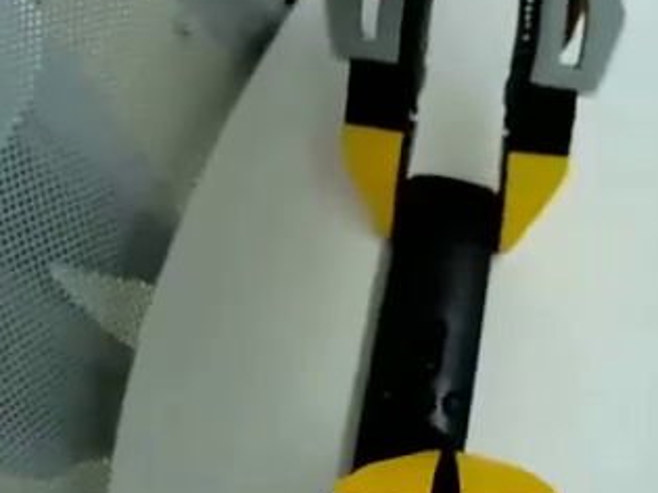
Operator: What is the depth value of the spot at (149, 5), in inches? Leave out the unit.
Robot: 7.2
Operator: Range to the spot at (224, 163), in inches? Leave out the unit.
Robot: 7.8
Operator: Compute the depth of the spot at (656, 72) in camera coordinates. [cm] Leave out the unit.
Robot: 18.0
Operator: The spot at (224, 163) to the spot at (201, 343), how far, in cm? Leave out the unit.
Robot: 8.0
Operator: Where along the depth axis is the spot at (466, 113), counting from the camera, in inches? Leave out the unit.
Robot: 7.4
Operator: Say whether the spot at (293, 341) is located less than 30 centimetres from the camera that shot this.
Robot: yes
